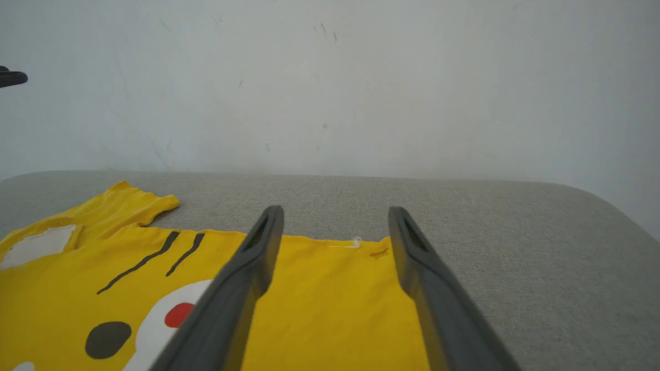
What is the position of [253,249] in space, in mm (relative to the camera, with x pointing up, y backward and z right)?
(-19, -84, -23)

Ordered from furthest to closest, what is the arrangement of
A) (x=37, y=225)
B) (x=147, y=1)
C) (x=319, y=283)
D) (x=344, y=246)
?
1. (x=147, y=1)
2. (x=37, y=225)
3. (x=344, y=246)
4. (x=319, y=283)

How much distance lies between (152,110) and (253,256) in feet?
2.06

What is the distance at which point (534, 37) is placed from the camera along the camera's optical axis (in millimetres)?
399

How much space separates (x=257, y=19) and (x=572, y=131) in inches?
22.60

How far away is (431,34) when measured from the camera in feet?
1.38

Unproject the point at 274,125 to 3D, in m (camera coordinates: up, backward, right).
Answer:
(0.120, -0.546, -0.110)

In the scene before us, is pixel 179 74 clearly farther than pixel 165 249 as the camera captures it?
Yes

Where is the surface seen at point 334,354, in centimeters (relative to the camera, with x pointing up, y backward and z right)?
(-11.5, -18.9, 0.3)

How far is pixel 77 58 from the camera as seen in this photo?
534 mm

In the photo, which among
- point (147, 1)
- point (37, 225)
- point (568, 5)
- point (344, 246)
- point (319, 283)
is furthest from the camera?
point (147, 1)

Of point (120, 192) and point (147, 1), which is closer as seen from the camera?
point (120, 192)

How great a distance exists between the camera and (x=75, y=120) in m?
0.62

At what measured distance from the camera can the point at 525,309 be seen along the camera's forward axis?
0.21m

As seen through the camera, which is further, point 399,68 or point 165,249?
point 399,68

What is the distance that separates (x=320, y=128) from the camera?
537 millimetres

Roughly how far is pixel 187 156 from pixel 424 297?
0.66 m

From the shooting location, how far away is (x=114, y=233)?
0.30 m

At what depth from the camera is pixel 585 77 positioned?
41.3 centimetres

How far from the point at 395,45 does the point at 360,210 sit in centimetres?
28.4

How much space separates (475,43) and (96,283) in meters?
0.57

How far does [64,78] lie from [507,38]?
0.85m

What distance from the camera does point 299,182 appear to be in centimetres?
42.0
